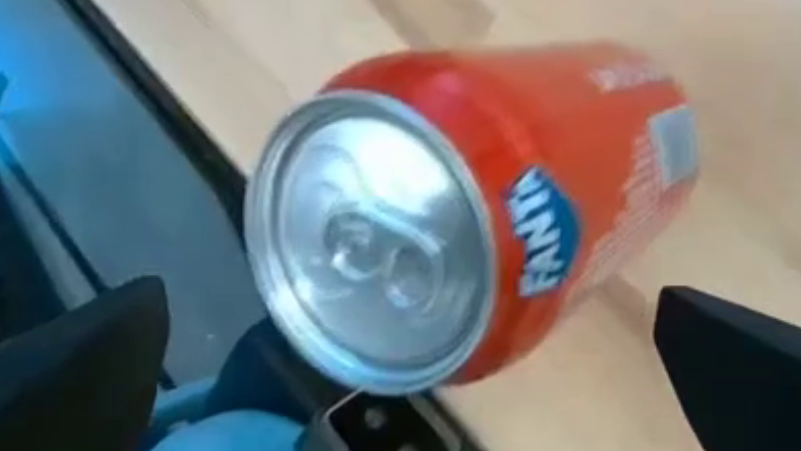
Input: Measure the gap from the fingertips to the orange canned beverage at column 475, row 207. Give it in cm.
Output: 1.9 centimetres
